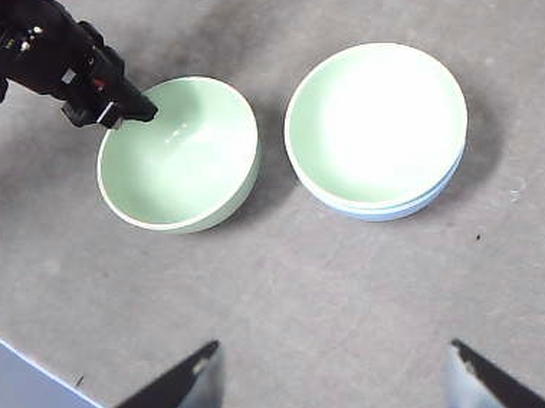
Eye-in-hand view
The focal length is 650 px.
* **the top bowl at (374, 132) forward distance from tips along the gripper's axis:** 16.8 in.
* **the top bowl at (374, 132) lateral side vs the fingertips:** Right.
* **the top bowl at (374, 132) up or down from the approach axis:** Down.
